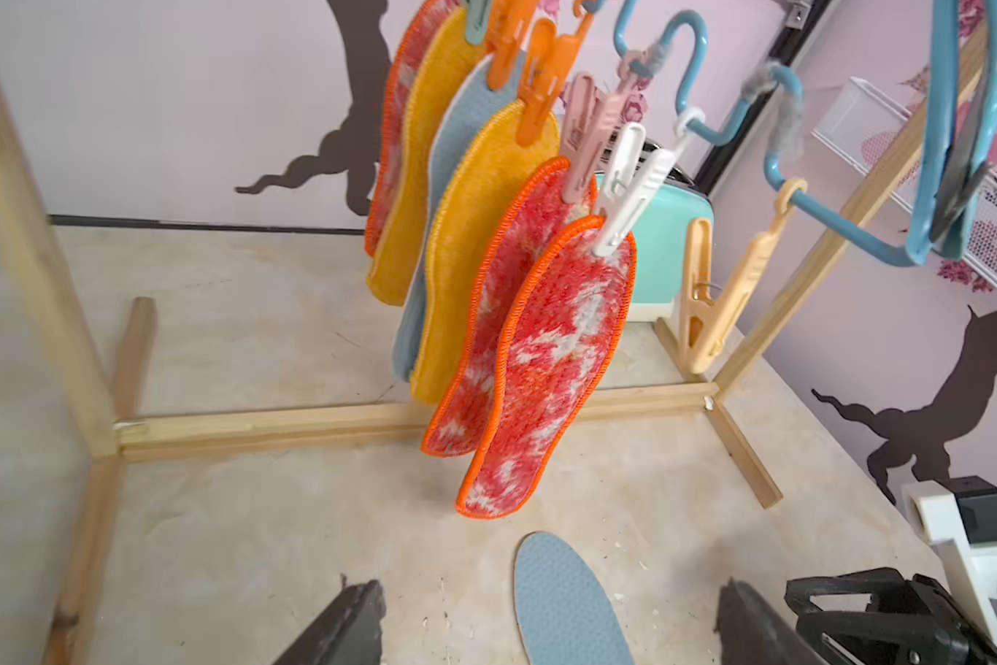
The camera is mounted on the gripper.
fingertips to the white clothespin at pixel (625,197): right by 0.042 m; up by 0.036 m; forward by 0.182 m
